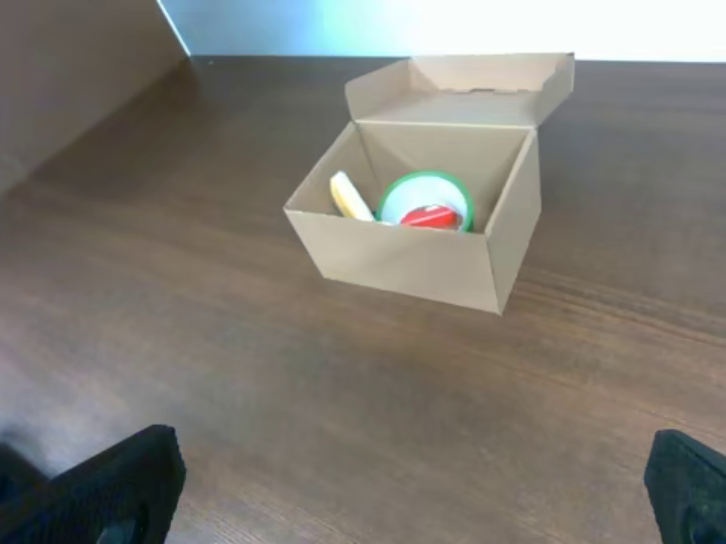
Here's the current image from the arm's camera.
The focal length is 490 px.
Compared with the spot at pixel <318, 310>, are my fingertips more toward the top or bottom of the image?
bottom

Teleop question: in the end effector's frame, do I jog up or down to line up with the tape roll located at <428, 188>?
down

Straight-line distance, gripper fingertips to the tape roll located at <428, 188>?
0.388 metres

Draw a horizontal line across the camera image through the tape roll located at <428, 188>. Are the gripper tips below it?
yes

